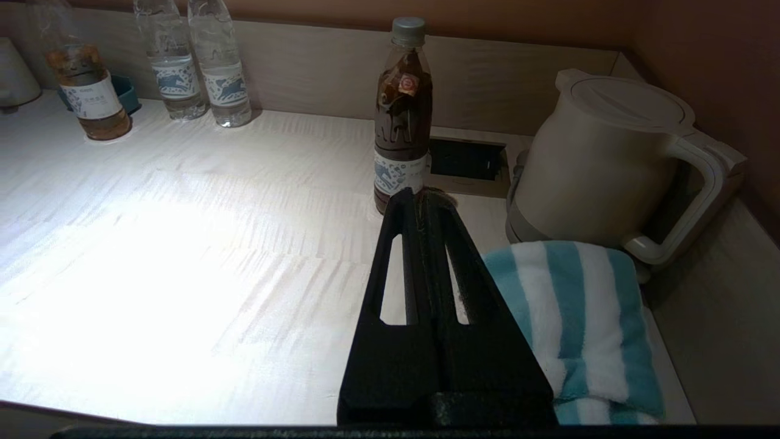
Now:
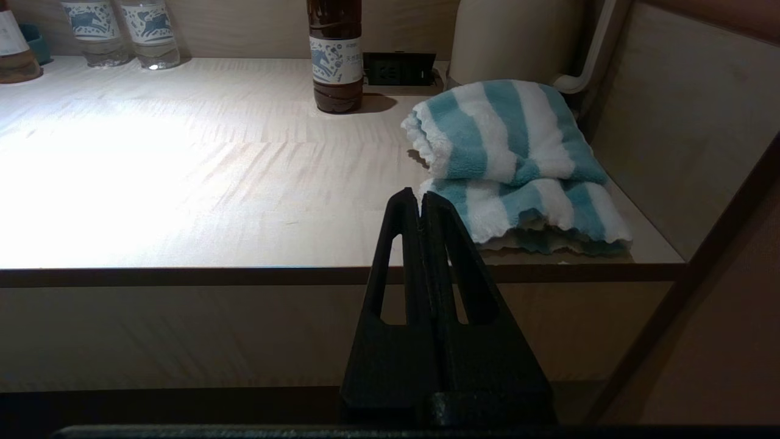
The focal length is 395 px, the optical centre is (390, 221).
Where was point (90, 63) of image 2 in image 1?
[172, 113]
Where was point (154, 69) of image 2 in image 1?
[227, 126]
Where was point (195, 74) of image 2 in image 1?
[263, 138]
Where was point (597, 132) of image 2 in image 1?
[667, 302]
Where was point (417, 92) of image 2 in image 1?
[480, 191]
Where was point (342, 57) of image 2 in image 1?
[405, 175]
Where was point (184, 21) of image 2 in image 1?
[258, 79]
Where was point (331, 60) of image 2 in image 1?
[393, 176]
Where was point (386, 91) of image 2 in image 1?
[447, 186]
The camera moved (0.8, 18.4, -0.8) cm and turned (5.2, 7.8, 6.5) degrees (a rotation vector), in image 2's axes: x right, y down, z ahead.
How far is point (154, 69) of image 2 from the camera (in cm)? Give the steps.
In image 1: (227, 126)
Lens distortion: small
With the camera's turn undone = (227, 126) rotated by (-5.2, -7.8, -6.5) degrees = (155, 181)
Disparity in y = 181 - 69 = 112 px
Pixels from centre = 181 - 221 = -40 px
Depth = (focal length · move down - pixels from centre · move ahead) / disparity = (395 · 18.4 - (-40) · (-0.8)) / 112 = (7268 - 32) / 112 = 7236 / 112 = 64.6 cm
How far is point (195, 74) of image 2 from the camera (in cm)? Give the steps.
In image 1: (263, 138)
Lens distortion: small
With the camera's turn undone = (263, 138) rotated by (-5.2, -7.8, -6.5) degrees = (196, 190)
Disparity in y = 190 - 74 = 116 px
Pixels from centre = 190 - 221 = -31 px
Depth = (focal length · move down - pixels from centre · move ahead) / disparity = (395 · 18.4 - (-31) · (-0.8)) / 116 = (7268 - 24.8) / 116 = 7243.2 / 116 = 62.4 cm
